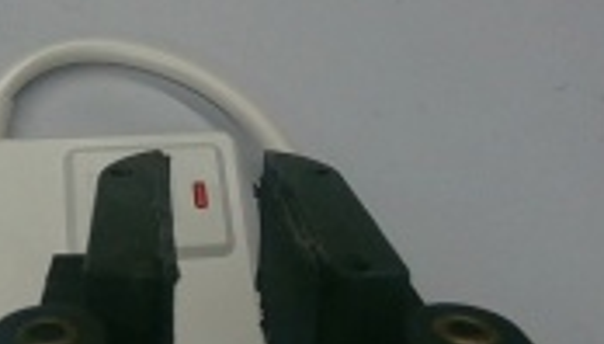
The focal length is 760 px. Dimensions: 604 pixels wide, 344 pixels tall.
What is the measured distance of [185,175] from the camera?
179mm

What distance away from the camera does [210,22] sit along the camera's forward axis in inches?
9.16

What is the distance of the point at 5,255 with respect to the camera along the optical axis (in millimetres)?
161

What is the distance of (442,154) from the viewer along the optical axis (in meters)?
0.233

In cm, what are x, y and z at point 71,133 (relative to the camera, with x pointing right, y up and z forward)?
(-6.4, 1.1, 20.3)

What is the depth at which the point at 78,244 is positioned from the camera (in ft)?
0.544

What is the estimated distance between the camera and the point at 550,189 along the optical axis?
23.7 cm

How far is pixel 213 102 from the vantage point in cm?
21.2

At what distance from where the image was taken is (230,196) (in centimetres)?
18.1

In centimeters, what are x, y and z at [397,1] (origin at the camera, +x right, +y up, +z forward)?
(2.9, 5.5, 25.4)

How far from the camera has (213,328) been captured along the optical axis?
0.166 meters

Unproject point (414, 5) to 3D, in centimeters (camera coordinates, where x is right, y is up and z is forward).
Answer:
(3.5, 5.4, 25.5)
